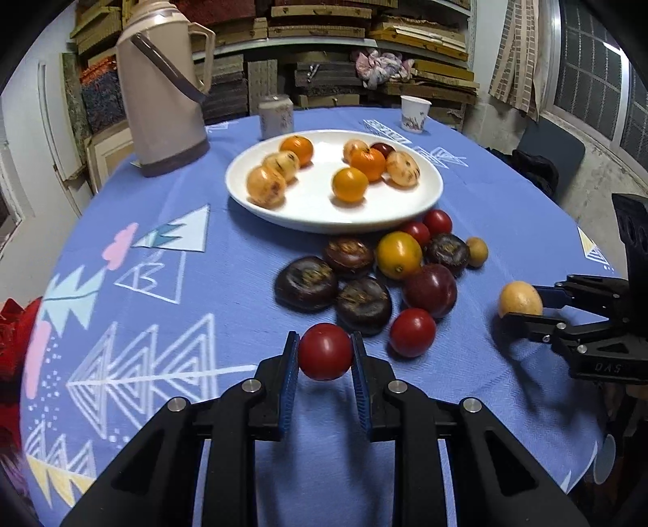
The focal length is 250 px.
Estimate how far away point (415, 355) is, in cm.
14.5
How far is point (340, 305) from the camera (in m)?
0.17
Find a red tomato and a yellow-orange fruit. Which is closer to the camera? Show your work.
Red tomato: pixel (325, 351), depth ≈ 10.5 cm
Yellow-orange fruit: pixel (399, 256), depth ≈ 18.1 cm
Compare the depths: 10.5 < 18.1
Closer: red tomato
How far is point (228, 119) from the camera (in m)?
1.13
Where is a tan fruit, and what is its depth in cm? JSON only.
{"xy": [519, 299], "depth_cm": 14.1}
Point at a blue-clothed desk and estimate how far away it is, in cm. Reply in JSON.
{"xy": [162, 316], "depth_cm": 17.5}
